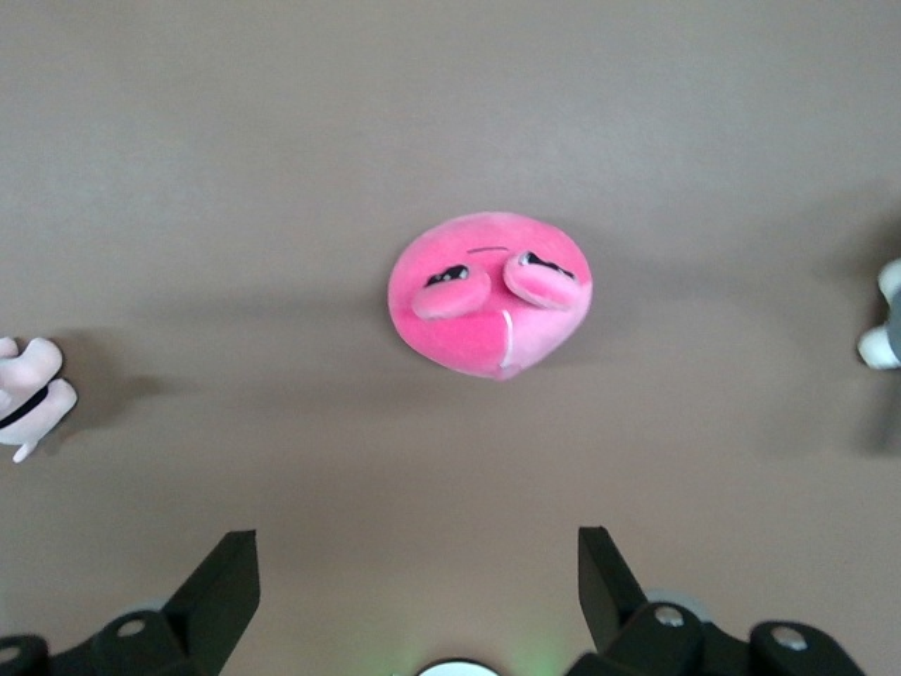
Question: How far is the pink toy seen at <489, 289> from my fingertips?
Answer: 26.3 centimetres.

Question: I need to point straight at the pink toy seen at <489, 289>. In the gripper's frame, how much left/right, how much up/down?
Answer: 3.9 centimetres right, 6.9 centimetres up.

